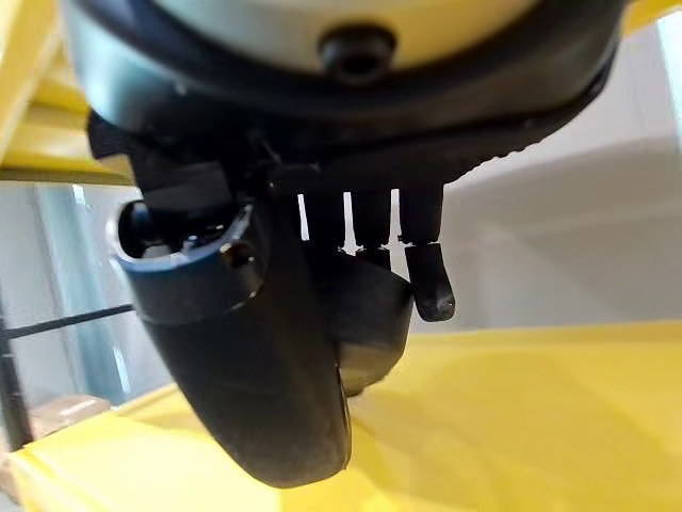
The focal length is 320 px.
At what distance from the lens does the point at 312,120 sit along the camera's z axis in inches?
1.95

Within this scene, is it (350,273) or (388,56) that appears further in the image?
(350,273)

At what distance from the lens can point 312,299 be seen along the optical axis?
7.7 cm

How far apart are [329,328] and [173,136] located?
61 millimetres

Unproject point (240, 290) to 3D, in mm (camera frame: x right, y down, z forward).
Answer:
(-19, 4, 61)

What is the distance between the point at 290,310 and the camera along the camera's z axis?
0.229 ft

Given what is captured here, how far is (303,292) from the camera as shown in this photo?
0.07m

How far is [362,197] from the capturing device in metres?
0.14

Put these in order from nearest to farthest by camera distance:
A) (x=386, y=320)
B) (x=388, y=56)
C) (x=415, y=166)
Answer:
(x=388, y=56) < (x=415, y=166) < (x=386, y=320)

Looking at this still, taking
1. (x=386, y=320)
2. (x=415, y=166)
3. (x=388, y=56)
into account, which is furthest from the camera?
(x=386, y=320)

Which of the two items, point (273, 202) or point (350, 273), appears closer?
point (273, 202)

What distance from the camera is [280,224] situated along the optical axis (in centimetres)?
6.8

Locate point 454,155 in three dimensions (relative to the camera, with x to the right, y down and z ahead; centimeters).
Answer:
(2.2, -2.1, 6.1)

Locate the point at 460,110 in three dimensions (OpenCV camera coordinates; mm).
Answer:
(19, -25, 51)

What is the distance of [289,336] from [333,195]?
0.08 metres

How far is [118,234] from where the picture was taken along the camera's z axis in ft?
0.20

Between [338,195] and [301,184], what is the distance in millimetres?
72

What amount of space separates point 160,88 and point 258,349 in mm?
48

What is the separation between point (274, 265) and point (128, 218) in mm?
30

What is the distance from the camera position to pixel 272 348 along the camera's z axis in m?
0.07

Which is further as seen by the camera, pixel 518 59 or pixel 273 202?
pixel 273 202

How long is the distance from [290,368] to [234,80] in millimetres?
56

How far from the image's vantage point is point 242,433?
0.251ft
